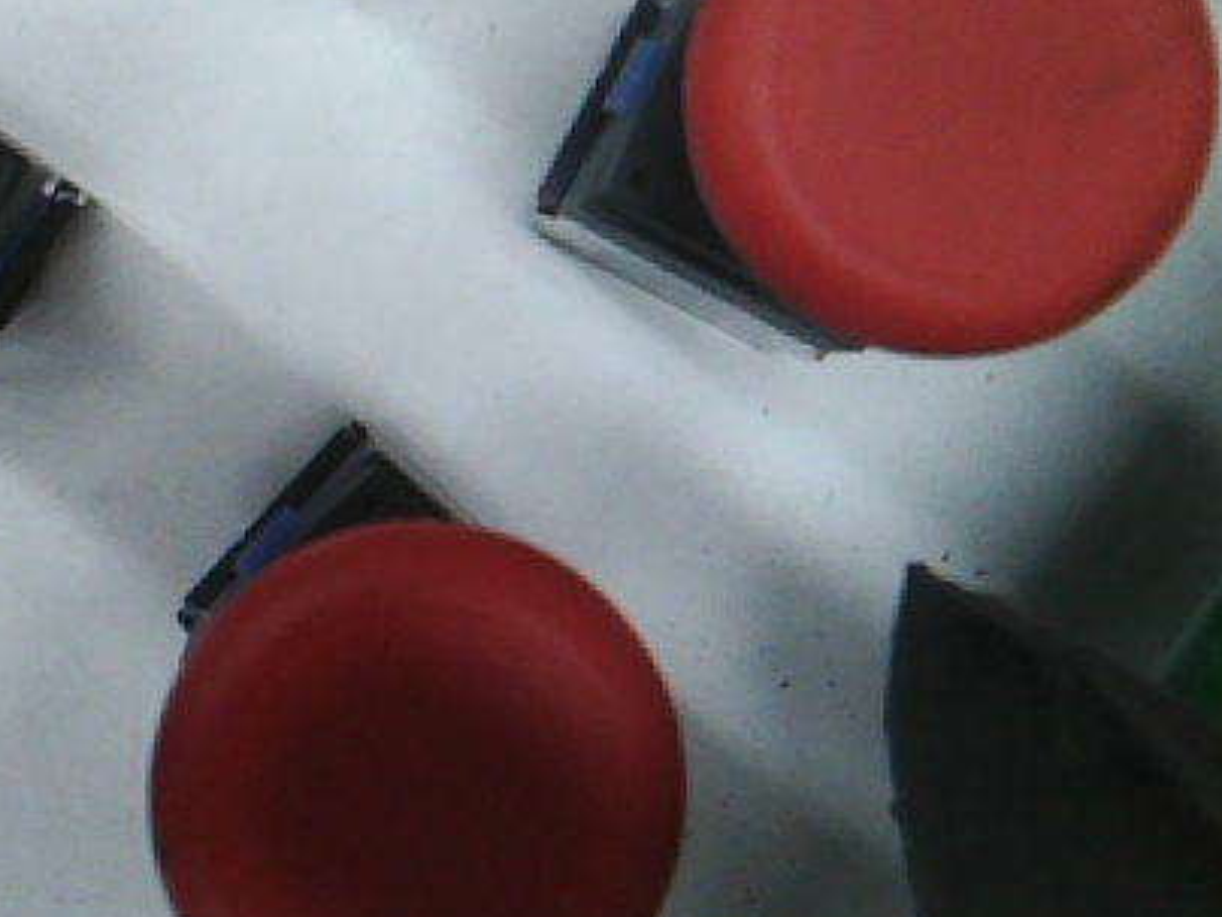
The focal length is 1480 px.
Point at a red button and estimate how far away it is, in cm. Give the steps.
Location: (948, 62)
Edge pixels: (688, 89), (1214, 89)
Apparent span = 1214 - 688 = 526 px
Real span ≈ 3.7 cm
Distance from the camera = focal length · real span / apparent span = 1480 · 3.7 / 526 = 10.4 cm
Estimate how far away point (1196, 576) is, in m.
0.183
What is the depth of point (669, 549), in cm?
18.1
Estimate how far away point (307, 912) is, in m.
0.104
